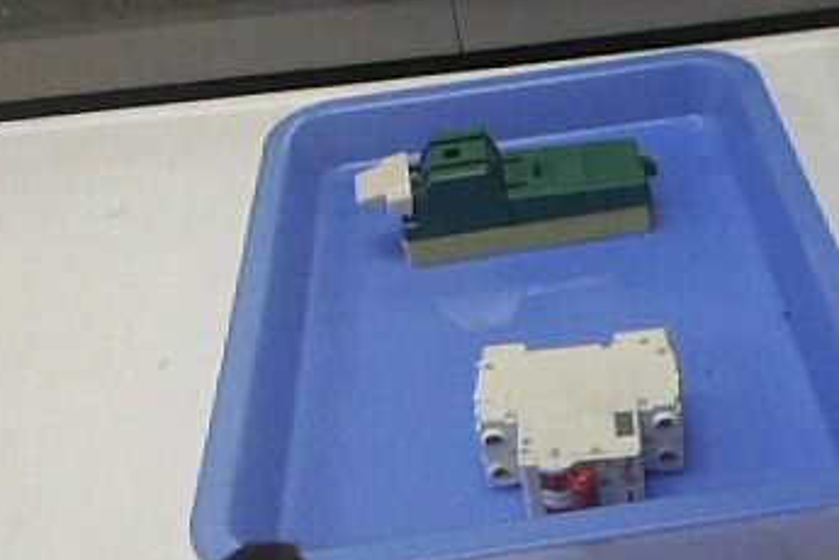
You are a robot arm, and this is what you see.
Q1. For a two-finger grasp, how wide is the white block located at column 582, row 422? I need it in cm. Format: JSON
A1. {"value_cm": 7.3}

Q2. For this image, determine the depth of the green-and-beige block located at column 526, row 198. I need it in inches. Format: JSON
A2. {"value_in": 21.5}

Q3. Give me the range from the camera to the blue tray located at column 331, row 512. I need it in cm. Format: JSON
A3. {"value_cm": 45.3}

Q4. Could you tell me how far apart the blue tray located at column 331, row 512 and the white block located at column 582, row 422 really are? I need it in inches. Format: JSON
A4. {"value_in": 4.1}

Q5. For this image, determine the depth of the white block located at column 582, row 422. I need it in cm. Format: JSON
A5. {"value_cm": 42.8}

